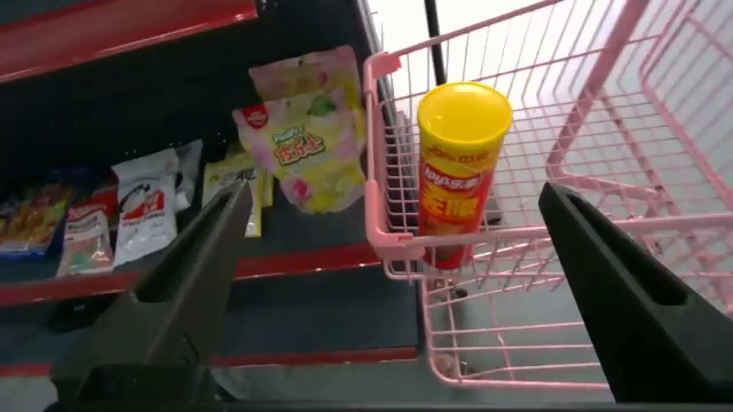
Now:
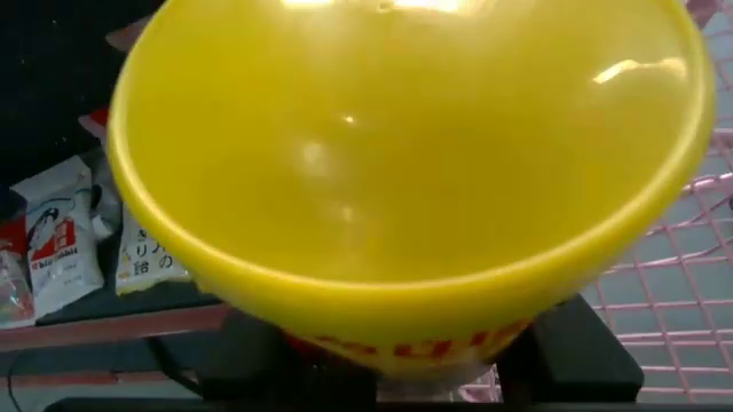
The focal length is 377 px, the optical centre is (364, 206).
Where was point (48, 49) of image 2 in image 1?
[185, 74]
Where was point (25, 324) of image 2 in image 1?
[104, 270]
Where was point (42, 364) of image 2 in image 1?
[36, 353]
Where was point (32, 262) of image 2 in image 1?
[123, 221]
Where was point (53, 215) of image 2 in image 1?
[145, 189]
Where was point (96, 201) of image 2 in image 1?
[178, 184]
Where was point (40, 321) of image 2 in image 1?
[117, 267]
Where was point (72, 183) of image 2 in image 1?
[161, 169]
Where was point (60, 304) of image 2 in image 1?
[140, 254]
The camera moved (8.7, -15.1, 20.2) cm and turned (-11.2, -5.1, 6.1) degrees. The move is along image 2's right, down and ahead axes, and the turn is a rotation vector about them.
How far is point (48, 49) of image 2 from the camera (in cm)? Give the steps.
Match in image 1: (185, 74)
Lens distortion: small
Without the rotation = (185, 74) rotated by (11.2, 5.1, -6.1) degrees = (194, 12)
Parallax in x = 194 - 48 = 146 px
Pixels from centre = 194 - 364 = -170 px
Depth = (focal length * move right - pixels from centre * move ahead) / parallax = (377 * 8.7 - (-170) * 20.2) / 146 = (3279.9 - (-3434)) / 146 = 6713.9 / 146 = 46.0 cm
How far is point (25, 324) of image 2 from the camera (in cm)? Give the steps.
Match in image 1: (104, 270)
Lens distortion: small
Without the rotation = (104, 270) rotated by (11.2, 5.1, -6.1) degrees = (159, 218)
Parallax in x = 159 - 25 = 134 px
Pixels from centre = 159 - 364 = -205 px
Depth = (focal length * move right - pixels from centre * move ahead) / parallax = (377 * 8.7 - (-205) * 20.2) / 134 = (3279.9 - (-4141)) / 134 = 7420.9 / 134 = 55.4 cm
